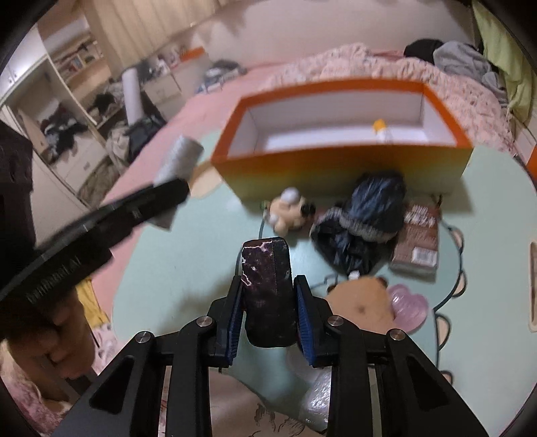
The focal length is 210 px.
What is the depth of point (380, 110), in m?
0.203
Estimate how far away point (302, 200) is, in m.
0.174
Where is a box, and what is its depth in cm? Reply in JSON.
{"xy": [310, 137], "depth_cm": 24.4}
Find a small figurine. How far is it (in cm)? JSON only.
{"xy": [288, 213], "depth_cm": 17.0}
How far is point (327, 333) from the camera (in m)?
0.072
